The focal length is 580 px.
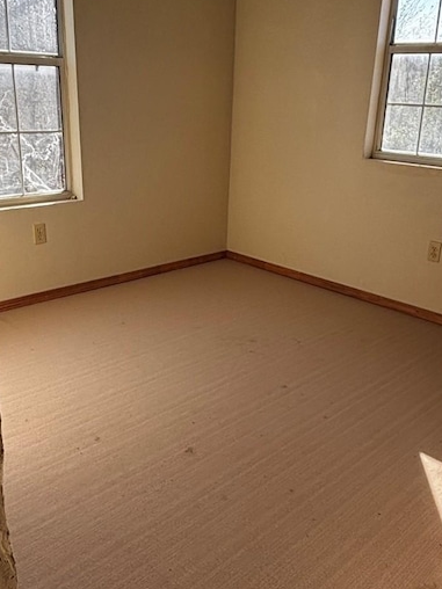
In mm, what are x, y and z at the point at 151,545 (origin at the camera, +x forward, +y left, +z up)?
(1664, 196, -711)

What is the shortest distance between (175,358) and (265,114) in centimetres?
192

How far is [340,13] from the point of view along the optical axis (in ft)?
10.9

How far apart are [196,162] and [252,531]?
2748 millimetres

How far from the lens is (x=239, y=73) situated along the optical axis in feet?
12.9

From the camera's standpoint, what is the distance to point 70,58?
10.4 feet

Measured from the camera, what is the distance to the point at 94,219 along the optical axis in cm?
352

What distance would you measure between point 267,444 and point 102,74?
7.45ft

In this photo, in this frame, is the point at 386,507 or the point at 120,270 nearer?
the point at 386,507

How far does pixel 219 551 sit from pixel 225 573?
0.08 m

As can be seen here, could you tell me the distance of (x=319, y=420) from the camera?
230cm

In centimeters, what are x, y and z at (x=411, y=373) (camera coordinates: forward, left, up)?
(270, -89, -37)

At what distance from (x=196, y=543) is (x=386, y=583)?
531 millimetres

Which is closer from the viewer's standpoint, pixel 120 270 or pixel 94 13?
pixel 94 13

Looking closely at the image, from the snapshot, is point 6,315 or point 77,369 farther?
point 6,315

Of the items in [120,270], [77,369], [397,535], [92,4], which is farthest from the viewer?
[120,270]

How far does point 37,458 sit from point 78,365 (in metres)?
0.69

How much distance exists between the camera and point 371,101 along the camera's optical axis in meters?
3.33

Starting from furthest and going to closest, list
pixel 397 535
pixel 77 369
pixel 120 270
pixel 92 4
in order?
1. pixel 120 270
2. pixel 92 4
3. pixel 77 369
4. pixel 397 535

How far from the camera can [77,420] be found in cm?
226

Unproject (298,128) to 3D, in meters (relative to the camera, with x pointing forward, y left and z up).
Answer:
(3.69, -0.49, 1.06)

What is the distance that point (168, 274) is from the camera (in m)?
3.98

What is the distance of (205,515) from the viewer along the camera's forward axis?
5.85ft
